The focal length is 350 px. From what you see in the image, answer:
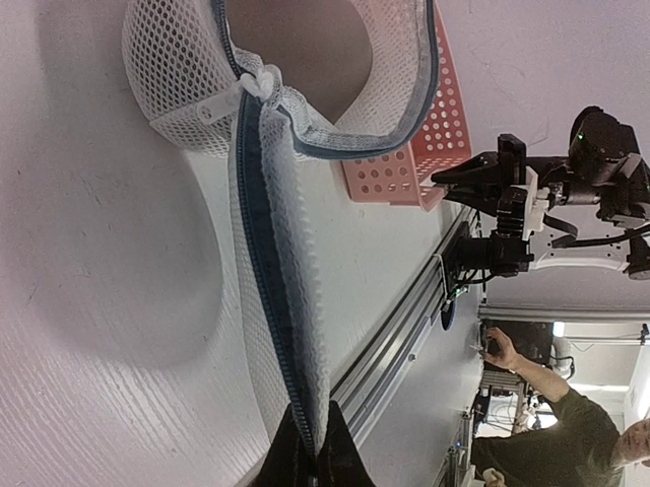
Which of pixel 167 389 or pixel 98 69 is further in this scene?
pixel 167 389

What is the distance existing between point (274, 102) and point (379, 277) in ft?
1.117

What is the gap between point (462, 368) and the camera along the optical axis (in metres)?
0.740

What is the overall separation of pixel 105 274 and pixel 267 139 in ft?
0.451

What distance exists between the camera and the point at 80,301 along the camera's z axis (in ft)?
0.491

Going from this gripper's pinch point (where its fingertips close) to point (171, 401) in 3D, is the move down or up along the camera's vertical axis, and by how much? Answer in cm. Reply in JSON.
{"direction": "down", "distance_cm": 5.0}

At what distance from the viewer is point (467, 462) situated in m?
0.816

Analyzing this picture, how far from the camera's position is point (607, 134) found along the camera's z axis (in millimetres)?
240

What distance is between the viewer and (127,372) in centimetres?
16.7

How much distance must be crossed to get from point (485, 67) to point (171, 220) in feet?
2.353

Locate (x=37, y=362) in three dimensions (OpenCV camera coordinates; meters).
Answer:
(-0.140, 0.062, 0.127)

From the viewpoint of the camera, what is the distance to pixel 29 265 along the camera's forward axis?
128mm

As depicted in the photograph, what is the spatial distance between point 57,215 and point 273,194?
0.453 ft

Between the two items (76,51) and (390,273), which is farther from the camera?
(390,273)

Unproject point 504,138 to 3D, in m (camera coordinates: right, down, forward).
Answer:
(0.206, -0.109, 0.332)

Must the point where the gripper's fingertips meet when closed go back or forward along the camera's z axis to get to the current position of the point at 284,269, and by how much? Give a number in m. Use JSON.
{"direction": "back", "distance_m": 0.023}

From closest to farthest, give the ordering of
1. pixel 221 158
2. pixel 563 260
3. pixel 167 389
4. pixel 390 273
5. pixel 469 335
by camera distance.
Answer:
pixel 167 389
pixel 221 158
pixel 390 273
pixel 563 260
pixel 469 335

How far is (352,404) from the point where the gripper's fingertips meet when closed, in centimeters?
27.5

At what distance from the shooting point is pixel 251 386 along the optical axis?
0.798ft

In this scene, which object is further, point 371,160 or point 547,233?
point 547,233

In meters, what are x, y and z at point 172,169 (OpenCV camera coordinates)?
(-0.088, -0.042, 0.196)

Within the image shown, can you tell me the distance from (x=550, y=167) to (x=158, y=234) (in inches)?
14.71

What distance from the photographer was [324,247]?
321 millimetres

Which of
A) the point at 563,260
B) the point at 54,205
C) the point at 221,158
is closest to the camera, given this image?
the point at 54,205

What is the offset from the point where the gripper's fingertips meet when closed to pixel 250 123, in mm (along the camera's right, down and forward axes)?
(-15, -81, -11)

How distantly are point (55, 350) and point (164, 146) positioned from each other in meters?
0.132

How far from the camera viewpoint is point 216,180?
225 millimetres
